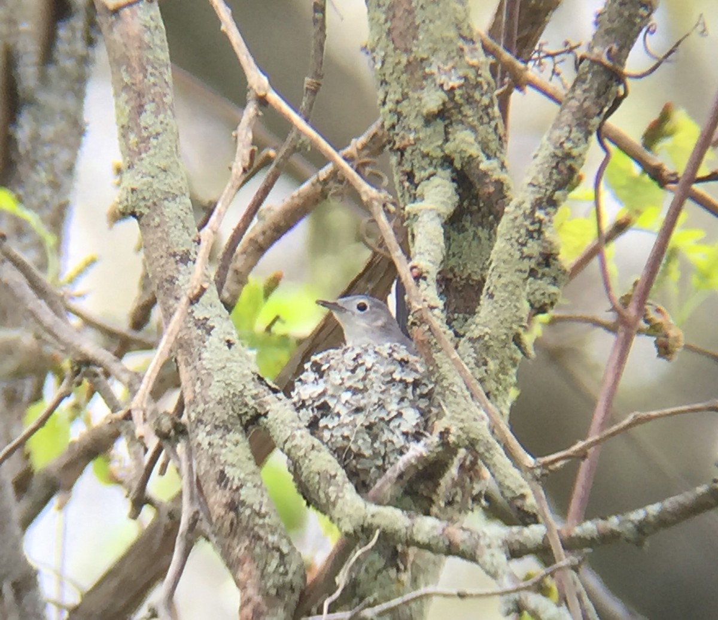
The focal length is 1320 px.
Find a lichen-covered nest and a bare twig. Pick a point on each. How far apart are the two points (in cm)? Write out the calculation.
Lichen-covered nest: at (365, 406), depth ≈ 54.2 cm
Bare twig: at (198, 263), depth ≈ 42.9 cm
Difference across the image ≈ 7.8 cm
Depth difference = 54.2 − 42.9 = 11.3 cm
Distance = √(difference across the image² + depth difference²) = √(7.8² + 11.3²) = 13.7 cm
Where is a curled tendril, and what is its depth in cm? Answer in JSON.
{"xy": [674, 47], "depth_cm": 45.9}
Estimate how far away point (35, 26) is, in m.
0.711
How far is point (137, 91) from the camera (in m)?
0.495
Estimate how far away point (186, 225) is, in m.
0.478
